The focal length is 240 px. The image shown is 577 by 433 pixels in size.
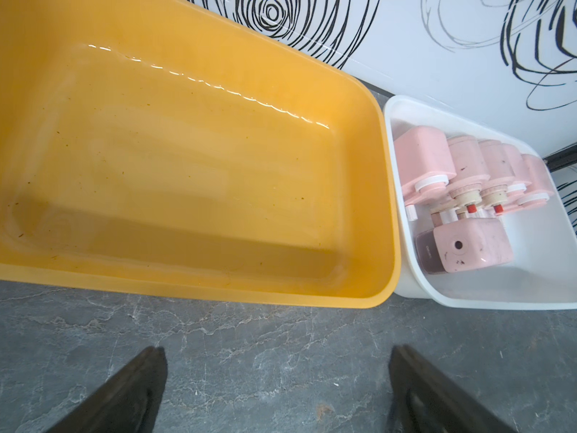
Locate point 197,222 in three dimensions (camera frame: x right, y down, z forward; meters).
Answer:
(-0.091, 0.006, 0.236)

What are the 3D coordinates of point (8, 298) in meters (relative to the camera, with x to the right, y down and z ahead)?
(-0.208, 0.057, 0.167)

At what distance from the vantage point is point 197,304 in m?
0.218

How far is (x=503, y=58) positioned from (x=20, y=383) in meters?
0.717

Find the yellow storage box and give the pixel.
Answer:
(195, 292)

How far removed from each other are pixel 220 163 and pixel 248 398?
0.713ft

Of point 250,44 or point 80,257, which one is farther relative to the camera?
point 250,44

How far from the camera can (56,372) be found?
16.6cm

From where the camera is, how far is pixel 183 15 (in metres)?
0.228

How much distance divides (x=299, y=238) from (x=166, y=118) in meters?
0.189

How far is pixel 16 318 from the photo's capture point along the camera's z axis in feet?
0.544

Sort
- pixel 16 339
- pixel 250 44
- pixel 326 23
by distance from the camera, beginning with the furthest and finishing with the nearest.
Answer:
1. pixel 326 23
2. pixel 250 44
3. pixel 16 339

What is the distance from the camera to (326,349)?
25.5cm

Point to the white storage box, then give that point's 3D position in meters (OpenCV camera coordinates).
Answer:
(494, 304), at (0.221, 0.088, 0.270)

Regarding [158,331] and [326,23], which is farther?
[326,23]

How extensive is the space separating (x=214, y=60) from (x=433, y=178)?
282mm

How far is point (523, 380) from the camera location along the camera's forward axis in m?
0.358

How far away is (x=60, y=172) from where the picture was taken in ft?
0.660

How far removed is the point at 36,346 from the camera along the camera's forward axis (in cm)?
16.6
